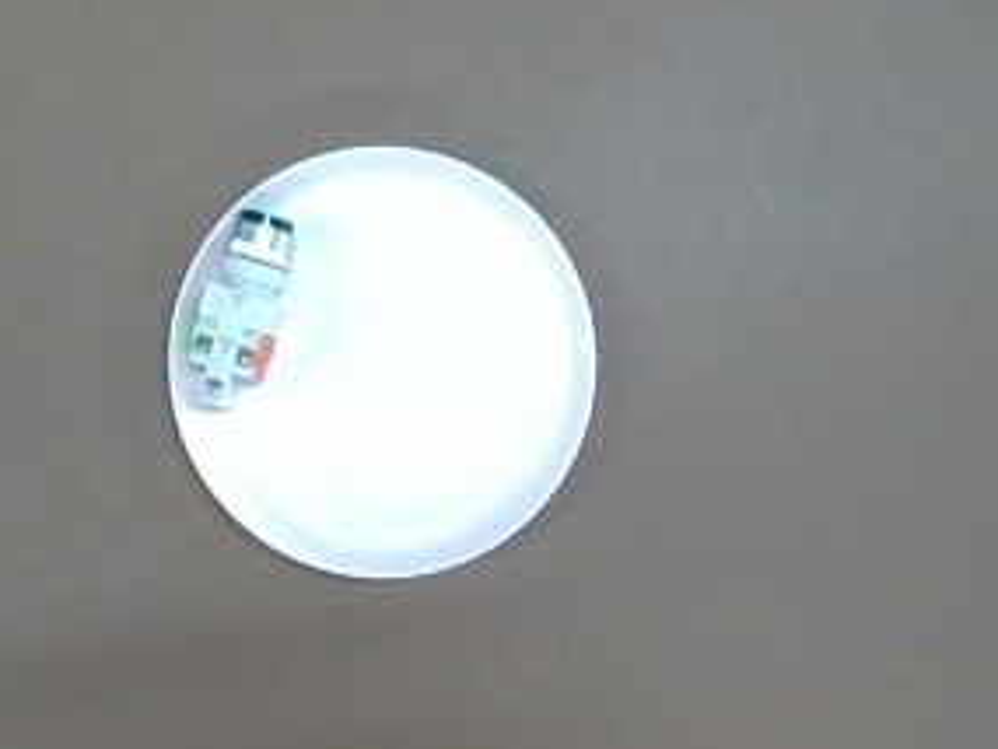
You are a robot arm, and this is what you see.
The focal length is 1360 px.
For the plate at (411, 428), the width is 18.6 centimeters.
